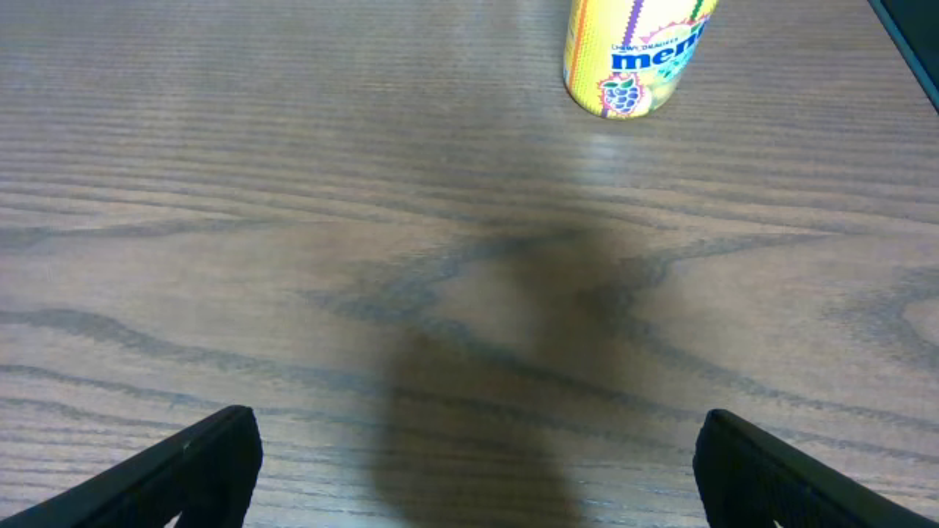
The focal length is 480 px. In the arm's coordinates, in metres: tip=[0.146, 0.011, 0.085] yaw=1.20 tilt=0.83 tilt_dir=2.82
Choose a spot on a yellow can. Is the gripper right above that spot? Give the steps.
Yellow can: pixel (634, 37)
Spot straight below the gripper: (483, 439)
Offset right in the picture ≈ 0.060 m
Offset up in the picture ≈ 0.148 m
Picture right, in the arm's axes = (cos(yaw), sin(yaw)) = (cos(1.20), sin(1.20)) = (0.362, 0.932)
Picture up, in the arm's axes = (-sin(yaw), cos(yaw)) = (-0.932, 0.362)
Move = offset right × picture right + offset up × picture up = 0.060 × (0.362, 0.932) + 0.148 × (-0.932, 0.362) = (-0.116, 0.109) m
Goal = tip + move = (0.146, 0.011) + (-0.116, 0.109) = (0.030, 0.120) m
Distance to move = √((-0.116)² + 0.109²) = 0.159 m
Lined up (within 0.02 m)? 0.159 ≥ 0.02, so no
